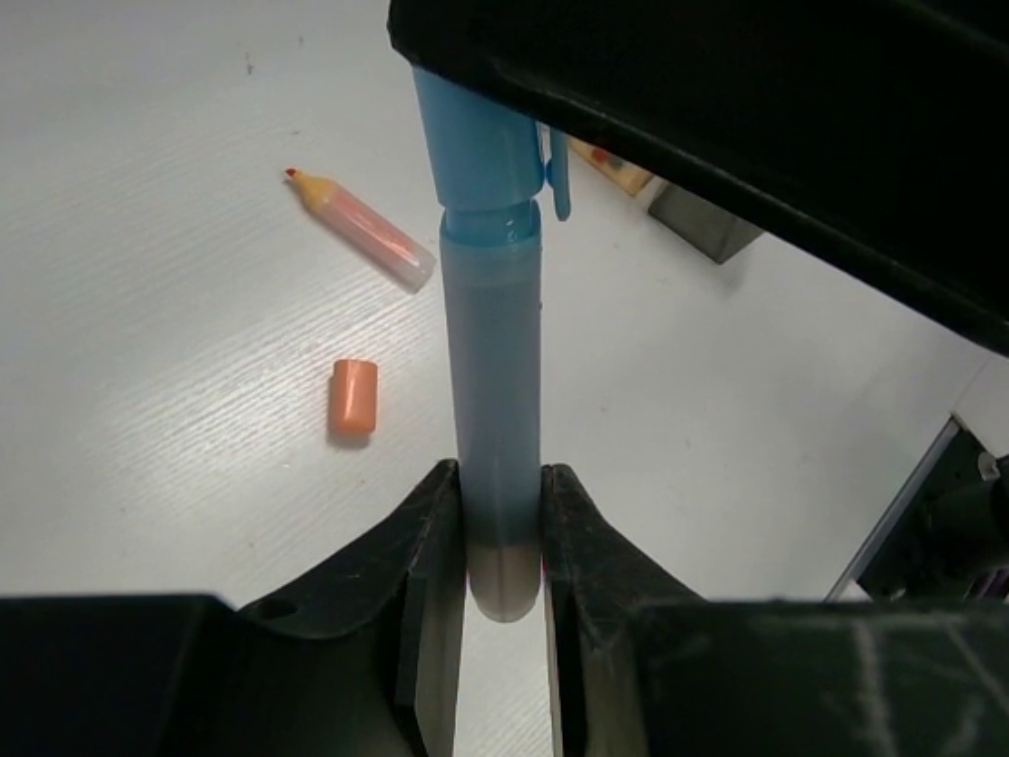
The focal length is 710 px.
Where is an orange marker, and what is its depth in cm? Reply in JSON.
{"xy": [329, 202], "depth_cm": 41.7}
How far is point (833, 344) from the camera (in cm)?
56.8
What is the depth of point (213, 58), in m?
0.43
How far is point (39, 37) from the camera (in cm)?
39.2
